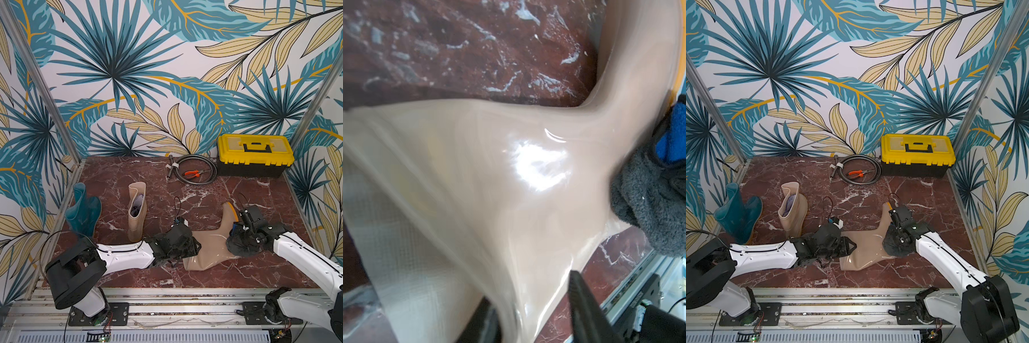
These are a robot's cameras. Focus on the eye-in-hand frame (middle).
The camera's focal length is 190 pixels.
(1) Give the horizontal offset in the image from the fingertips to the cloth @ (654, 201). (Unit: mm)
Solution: Right 108mm
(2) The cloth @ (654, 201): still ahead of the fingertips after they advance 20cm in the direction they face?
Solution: No
